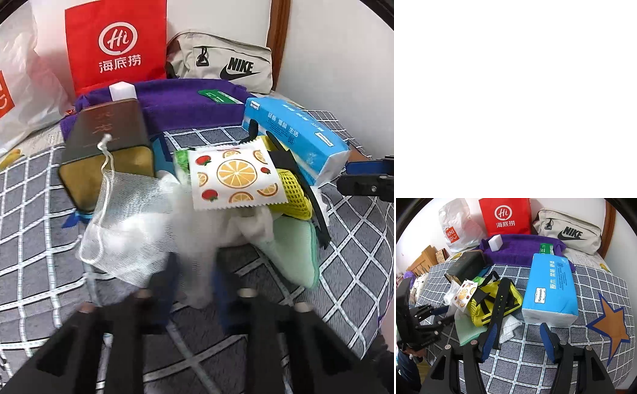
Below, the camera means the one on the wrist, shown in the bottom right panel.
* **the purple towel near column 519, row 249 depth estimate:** 324 mm.
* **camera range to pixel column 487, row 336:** 84 mm.
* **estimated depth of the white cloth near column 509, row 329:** 157 mm.
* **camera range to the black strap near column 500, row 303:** 162 mm.
